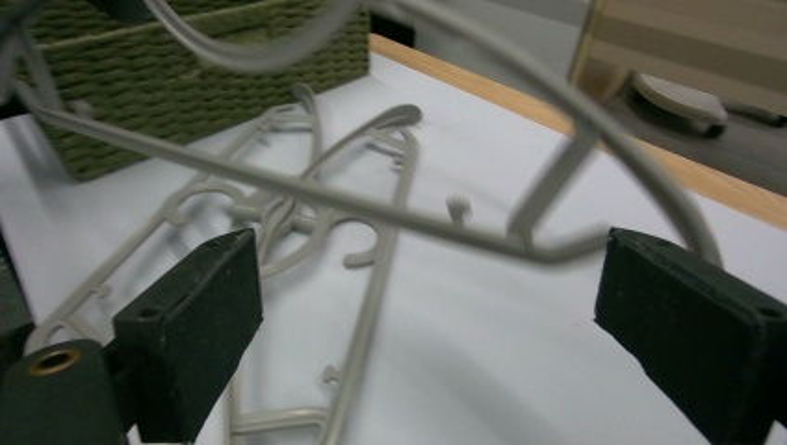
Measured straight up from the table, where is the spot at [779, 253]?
It's 0.0 cm up.
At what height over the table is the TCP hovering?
The tips are 16.2 cm up.
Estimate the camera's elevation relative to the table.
The camera is at 24.5 cm.
